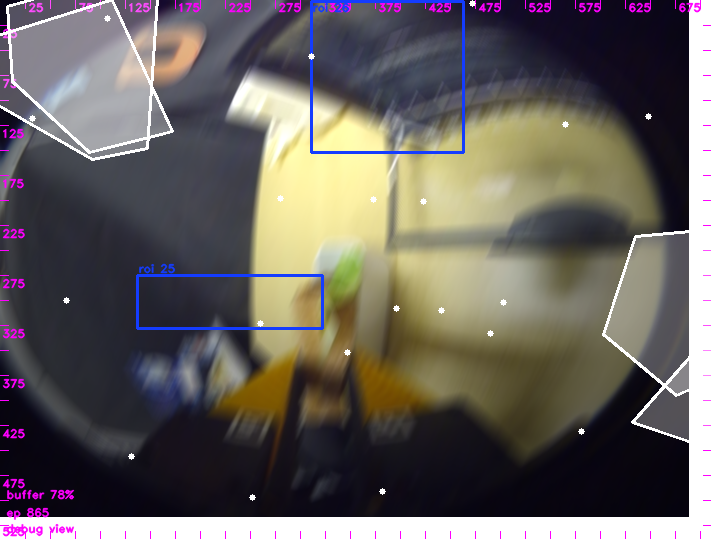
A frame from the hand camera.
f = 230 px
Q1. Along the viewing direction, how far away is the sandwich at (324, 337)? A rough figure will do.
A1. About 0.12 m.

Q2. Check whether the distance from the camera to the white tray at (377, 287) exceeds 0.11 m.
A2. Yes.

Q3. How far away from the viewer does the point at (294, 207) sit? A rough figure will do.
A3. About 0.37 m.

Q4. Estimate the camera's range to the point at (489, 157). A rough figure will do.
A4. About 0.15 m.

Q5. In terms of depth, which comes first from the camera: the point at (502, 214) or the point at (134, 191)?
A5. The point at (502, 214).

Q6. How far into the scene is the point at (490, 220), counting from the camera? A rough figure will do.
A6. About 0.15 m.

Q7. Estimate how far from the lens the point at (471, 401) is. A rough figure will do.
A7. About 0.14 m.

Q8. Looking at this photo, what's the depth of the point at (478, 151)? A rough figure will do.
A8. About 0.15 m.

